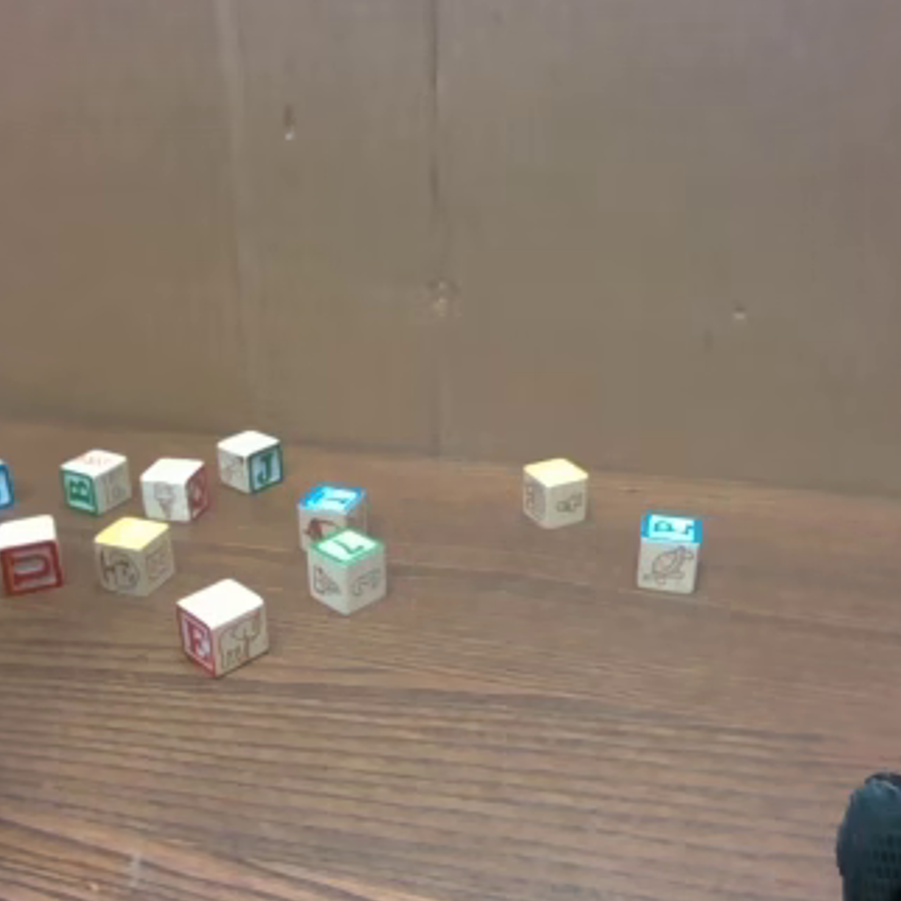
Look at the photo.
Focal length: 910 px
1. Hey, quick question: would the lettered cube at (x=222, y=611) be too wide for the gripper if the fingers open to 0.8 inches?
Yes
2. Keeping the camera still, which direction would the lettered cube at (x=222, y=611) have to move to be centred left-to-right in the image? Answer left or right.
right
